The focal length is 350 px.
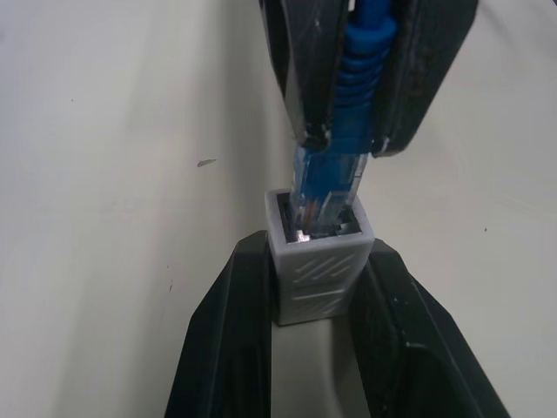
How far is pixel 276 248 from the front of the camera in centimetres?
6.9

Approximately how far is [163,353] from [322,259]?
0.175ft

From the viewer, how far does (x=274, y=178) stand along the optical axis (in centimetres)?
12.4

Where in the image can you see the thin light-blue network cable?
(356, 78)

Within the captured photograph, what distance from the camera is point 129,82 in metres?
0.156

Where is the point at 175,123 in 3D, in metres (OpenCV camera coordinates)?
(-0.042, -0.036, 0.141)

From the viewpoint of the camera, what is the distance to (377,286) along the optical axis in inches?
2.72

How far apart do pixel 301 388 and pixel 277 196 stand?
49 mm

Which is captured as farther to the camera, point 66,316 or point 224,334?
point 66,316

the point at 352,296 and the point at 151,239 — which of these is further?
the point at 151,239

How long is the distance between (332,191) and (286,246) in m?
0.015

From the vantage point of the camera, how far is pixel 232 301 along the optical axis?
2.55 inches

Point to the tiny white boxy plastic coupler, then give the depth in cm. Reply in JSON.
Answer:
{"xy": [319, 256], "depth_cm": 7.0}

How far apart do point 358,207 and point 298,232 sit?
0.014m

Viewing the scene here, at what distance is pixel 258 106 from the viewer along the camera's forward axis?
145 millimetres

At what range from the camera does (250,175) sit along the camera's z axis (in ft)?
0.409

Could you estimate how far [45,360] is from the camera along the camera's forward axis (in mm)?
92

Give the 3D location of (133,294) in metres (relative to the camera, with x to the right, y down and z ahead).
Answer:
(-0.043, 0.025, 0.101)

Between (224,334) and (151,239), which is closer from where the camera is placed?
(224,334)
